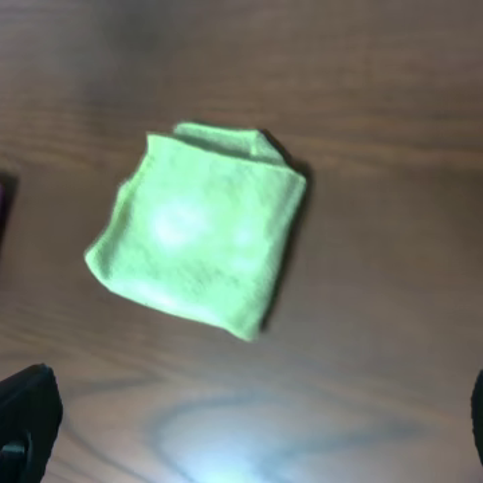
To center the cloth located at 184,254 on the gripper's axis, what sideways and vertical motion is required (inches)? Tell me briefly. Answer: Move 2.4 in left and 3.2 in down.
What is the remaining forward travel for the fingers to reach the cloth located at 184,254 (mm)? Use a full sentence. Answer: The forward distance from the fingertips along the gripper's pointing direction to the cloth located at 184,254 is 234 mm.
